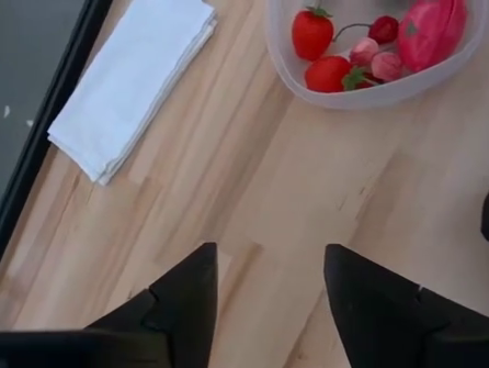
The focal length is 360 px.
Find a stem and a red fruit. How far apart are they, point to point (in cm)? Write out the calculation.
Stem: pixel (354, 25), depth ≈ 33.6 cm
Red fruit: pixel (314, 28), depth ≈ 31.6 cm
Gap in the image plane ≈ 4.5 cm
Depth gap = 33.6 - 31.6 = 2.0 cm
Distance = √(gap in the image plane² + depth gap²) = √(4.5² + 2.0²) = 4.9 cm
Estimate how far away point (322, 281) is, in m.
0.334
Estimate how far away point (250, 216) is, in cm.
36.3
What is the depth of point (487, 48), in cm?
30.3
